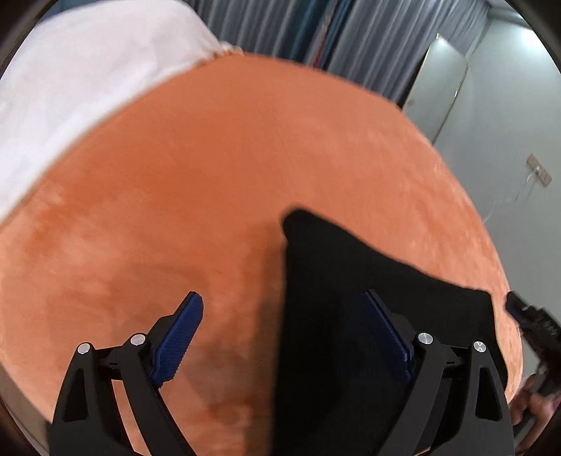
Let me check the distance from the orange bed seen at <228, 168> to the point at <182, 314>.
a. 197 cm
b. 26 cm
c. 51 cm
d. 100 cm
b
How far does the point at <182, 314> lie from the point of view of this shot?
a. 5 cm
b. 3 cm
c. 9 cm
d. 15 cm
c
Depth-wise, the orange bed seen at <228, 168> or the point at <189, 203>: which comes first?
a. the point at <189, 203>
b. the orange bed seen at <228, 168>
a
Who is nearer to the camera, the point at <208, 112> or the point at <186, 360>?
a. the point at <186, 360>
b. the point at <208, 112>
a
